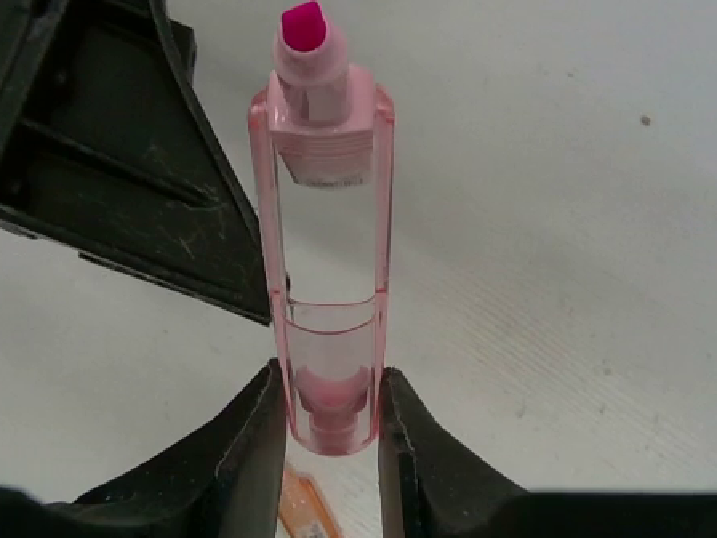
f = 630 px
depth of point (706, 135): 15 inches
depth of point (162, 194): 7 inches
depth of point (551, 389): 15 inches
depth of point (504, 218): 16 inches
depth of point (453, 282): 15 inches
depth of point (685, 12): 16 inches
